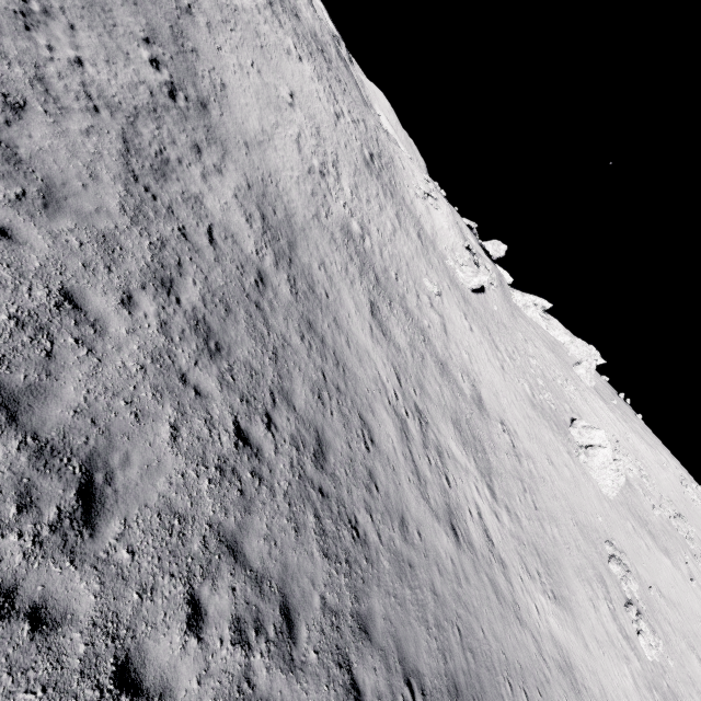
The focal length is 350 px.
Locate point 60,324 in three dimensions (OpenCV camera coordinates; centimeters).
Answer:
(-487, -43, 589)

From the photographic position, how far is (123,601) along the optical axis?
476 centimetres

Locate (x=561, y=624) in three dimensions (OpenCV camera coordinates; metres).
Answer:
(10.30, 13.41, 17.12)

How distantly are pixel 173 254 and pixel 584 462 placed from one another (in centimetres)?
3624

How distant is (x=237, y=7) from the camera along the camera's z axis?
20.9m

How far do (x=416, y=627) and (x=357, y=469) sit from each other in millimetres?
4341

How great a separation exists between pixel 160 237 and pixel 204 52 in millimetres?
12470

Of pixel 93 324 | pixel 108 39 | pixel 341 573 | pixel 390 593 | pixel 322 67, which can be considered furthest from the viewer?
pixel 322 67

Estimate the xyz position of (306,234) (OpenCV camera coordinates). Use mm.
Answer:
(-2134, -5558, 16859)

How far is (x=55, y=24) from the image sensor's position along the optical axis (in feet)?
30.4

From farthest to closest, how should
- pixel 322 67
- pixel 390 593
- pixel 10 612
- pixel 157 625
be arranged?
pixel 322 67, pixel 390 593, pixel 157 625, pixel 10 612

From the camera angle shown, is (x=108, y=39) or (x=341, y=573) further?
(x=108, y=39)

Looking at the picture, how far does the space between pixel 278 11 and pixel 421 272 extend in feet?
76.7

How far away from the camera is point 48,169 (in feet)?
23.5

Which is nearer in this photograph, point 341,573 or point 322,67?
point 341,573

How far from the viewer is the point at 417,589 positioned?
10375mm

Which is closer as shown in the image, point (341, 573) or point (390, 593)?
point (341, 573)

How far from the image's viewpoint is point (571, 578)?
66.0 ft

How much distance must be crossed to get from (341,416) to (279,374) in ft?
9.19

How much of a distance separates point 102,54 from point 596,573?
3473 centimetres

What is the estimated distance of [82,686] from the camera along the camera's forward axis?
408cm

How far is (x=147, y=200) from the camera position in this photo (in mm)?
9109

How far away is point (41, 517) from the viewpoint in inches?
178
